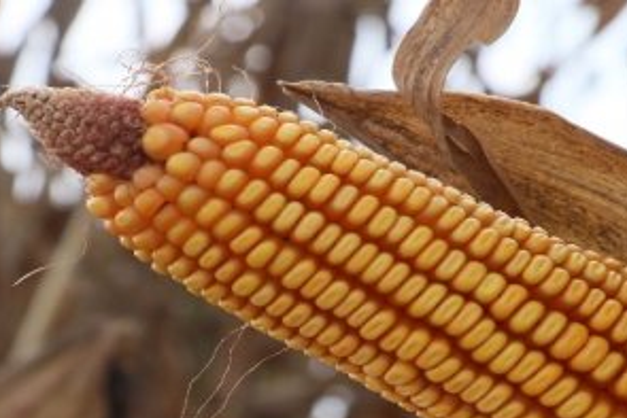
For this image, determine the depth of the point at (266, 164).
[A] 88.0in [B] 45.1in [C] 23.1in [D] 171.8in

[C]

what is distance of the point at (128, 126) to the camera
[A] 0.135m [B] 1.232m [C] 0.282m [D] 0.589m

[D]

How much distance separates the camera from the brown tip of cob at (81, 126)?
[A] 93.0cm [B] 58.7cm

[B]

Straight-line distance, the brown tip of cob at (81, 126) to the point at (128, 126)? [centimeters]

1.0cm

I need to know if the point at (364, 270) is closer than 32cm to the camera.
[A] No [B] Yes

[A]

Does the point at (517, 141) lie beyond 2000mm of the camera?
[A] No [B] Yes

[A]

